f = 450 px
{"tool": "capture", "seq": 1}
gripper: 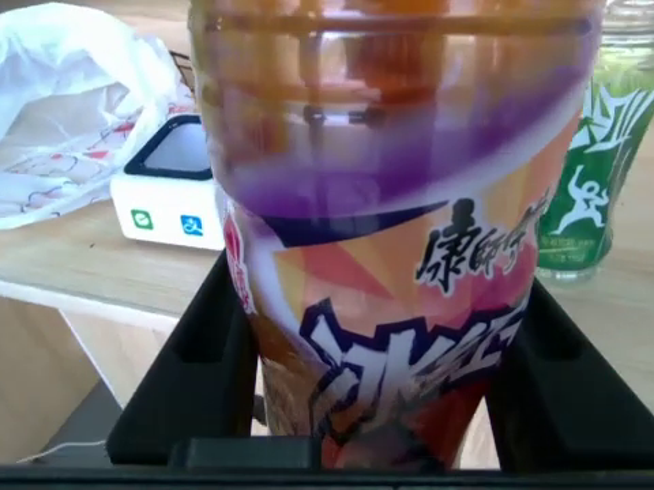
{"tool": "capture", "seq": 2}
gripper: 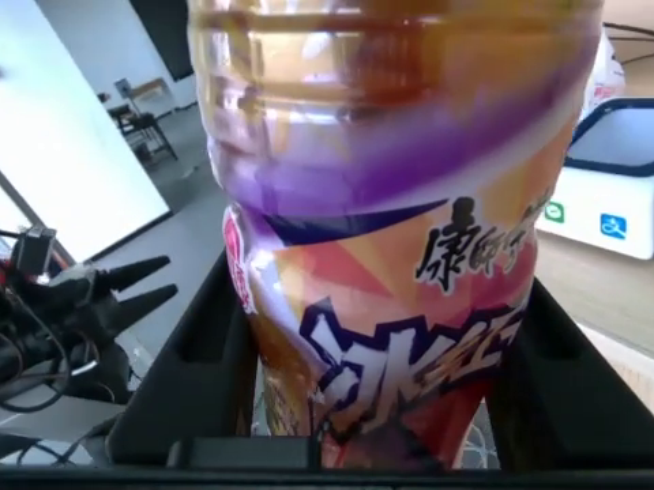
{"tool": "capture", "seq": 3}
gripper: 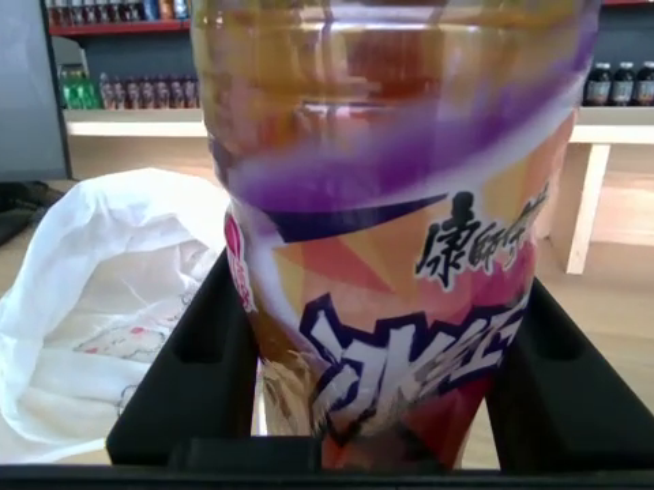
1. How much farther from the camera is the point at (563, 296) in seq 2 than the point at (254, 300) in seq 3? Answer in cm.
22.8 cm
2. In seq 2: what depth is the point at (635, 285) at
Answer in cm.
29.4 cm
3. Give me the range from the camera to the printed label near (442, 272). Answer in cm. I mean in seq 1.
7.0 cm
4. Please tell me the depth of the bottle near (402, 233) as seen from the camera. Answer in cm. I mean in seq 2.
6.6 cm
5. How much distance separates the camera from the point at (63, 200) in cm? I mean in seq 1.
41.2 cm
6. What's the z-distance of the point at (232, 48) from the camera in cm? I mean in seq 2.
6.1 cm
